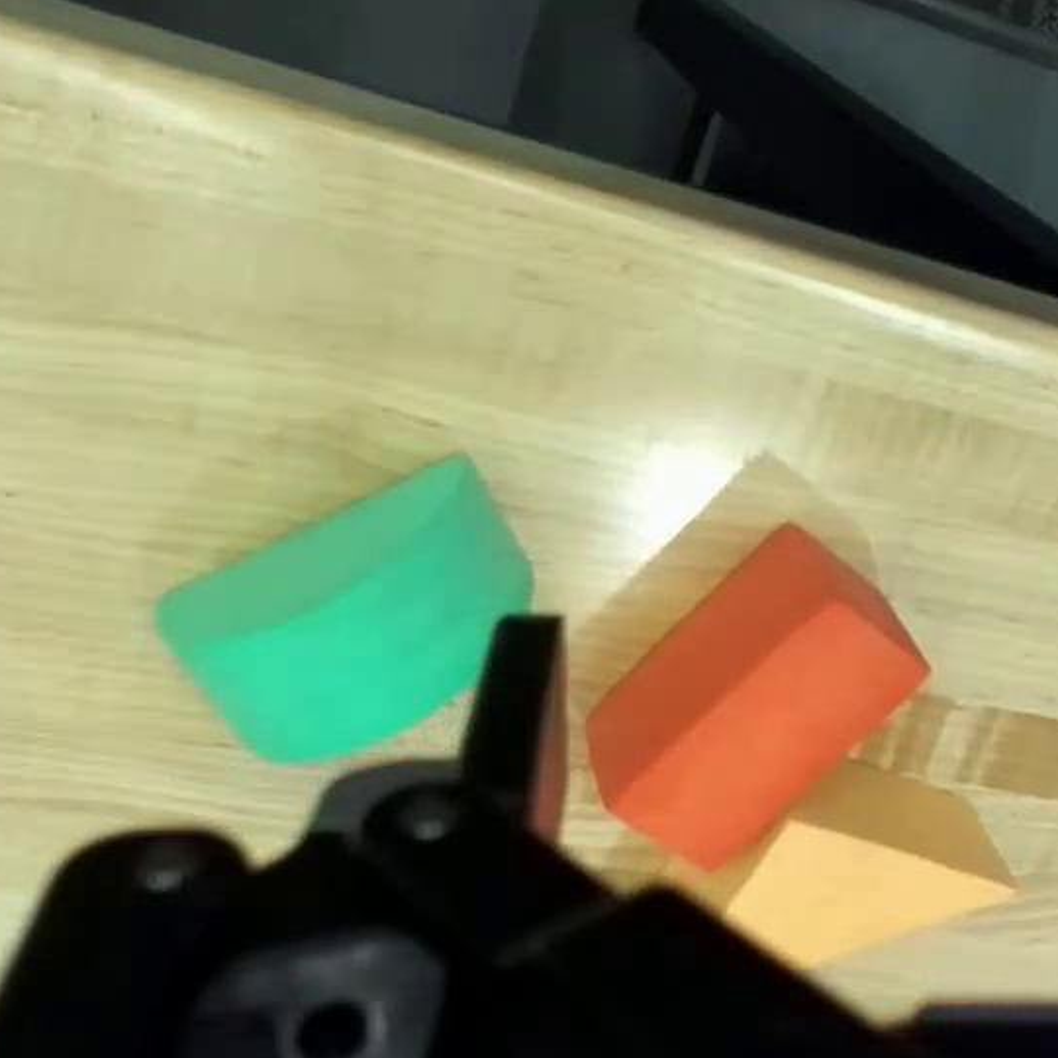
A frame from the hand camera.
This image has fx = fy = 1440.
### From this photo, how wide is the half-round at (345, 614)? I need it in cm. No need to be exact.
5

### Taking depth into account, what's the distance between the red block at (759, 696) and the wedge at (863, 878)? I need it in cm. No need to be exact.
6

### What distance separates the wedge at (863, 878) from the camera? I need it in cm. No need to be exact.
36

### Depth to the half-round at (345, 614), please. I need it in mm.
302

